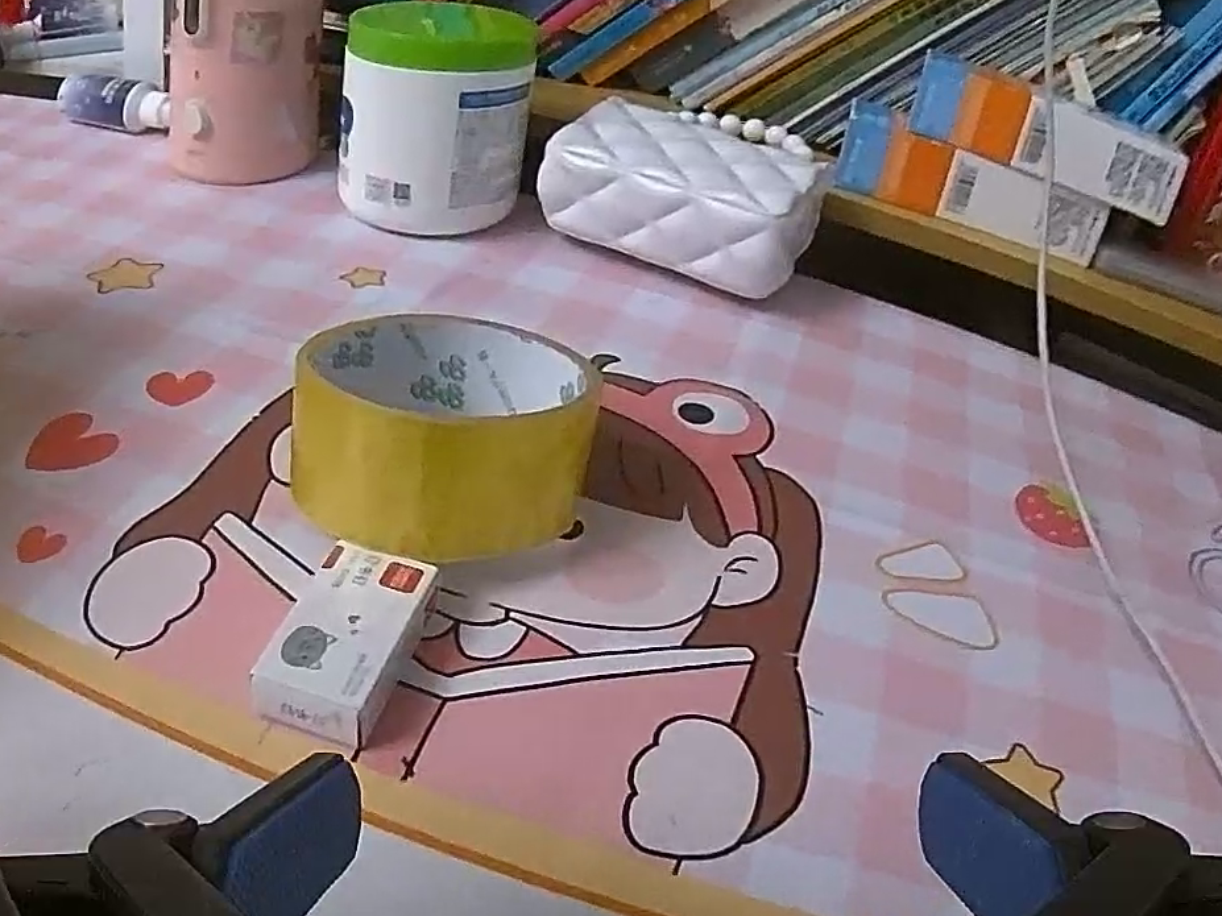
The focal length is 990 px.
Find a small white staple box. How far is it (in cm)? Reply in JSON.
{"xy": [328, 670], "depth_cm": 23.2}
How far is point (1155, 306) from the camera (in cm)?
46.5
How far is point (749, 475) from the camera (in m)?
0.35
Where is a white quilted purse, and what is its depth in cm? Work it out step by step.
Location: (695, 200)
Edges: (544, 154), (811, 237)
Apparent span = √((811 - 544)² + (237 - 154)²) = 280 px
Real span ≈ 12.9 cm
Distance = focal length × real span / apparent span = 990 × 12.9 / 280 = 45.6 cm
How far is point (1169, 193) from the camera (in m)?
0.43
